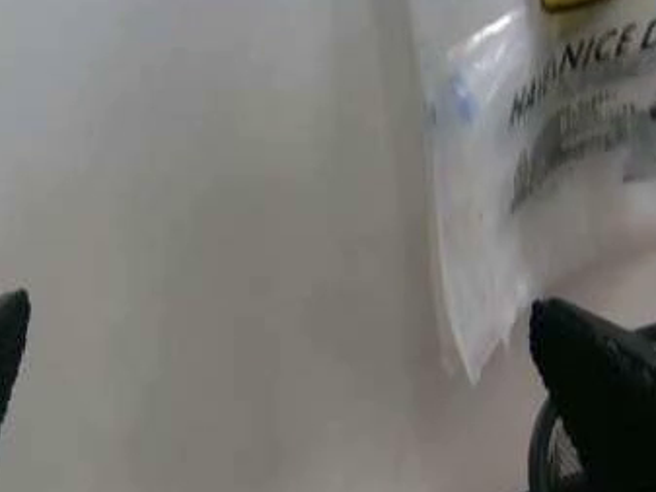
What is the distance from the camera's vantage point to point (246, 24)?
44.3cm

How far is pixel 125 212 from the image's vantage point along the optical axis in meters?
0.446

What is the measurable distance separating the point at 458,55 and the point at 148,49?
7.85 inches

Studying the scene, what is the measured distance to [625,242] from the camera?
55.8 centimetres

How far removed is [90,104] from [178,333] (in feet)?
0.475

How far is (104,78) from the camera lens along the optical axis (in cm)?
42.1

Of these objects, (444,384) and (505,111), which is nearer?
(505,111)

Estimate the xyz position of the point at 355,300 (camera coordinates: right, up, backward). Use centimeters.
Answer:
(2.0, -3.4, -52.1)

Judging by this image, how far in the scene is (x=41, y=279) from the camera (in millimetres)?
438

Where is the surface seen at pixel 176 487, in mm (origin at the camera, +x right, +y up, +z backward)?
(-127, -152, -512)

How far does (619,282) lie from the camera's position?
1.936ft

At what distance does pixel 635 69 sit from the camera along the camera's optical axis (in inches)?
20.09

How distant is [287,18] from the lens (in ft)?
1.479

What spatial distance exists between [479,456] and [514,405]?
0.152ft

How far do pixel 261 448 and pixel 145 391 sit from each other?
0.107m

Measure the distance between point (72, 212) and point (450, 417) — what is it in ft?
1.140

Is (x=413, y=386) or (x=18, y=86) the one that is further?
(x=413, y=386)

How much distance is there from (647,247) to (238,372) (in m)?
0.339

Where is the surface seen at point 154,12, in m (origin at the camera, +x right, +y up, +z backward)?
(-0.116, 0.117, -0.421)

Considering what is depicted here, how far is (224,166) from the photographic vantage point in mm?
461

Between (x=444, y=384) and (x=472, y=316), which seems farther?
(x=444, y=384)
